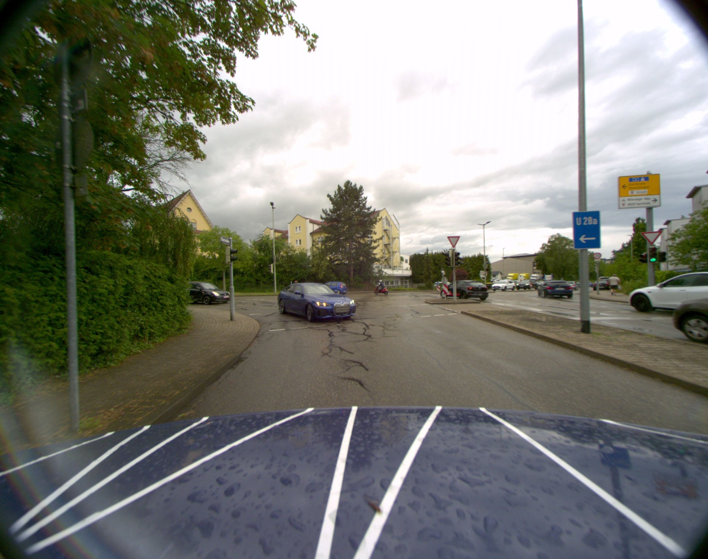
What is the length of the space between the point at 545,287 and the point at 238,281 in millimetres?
33982

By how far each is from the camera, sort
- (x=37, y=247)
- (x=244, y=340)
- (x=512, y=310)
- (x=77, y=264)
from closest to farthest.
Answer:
(x=37, y=247) → (x=77, y=264) → (x=244, y=340) → (x=512, y=310)

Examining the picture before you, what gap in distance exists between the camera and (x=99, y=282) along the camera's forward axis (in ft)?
13.8

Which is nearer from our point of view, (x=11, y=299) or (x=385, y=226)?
(x=11, y=299)

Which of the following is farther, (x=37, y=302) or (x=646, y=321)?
(x=646, y=321)

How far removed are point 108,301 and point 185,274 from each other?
2.93 metres

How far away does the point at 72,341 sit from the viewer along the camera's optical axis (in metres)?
3.78

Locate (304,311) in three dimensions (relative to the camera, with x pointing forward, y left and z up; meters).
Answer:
(9.63, 1.98, -1.12)

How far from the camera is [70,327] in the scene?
3681 millimetres

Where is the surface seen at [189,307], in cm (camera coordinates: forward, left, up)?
(724, 482, -74)

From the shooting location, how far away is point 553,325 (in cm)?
766

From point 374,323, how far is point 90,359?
7.29 meters

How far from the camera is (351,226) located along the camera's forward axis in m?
34.5

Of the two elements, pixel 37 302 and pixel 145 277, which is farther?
pixel 145 277

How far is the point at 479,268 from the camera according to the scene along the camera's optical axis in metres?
54.5

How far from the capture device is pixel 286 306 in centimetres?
1111

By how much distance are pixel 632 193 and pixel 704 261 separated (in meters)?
4.51

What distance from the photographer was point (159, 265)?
21.4 ft

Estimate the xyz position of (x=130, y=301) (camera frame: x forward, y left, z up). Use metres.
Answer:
(4.88, 4.41, -0.38)

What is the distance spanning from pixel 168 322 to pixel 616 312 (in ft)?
56.1

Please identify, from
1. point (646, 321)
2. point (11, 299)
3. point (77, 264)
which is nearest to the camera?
point (11, 299)

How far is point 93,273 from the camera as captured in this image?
13.8 ft

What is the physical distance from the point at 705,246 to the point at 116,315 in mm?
21962
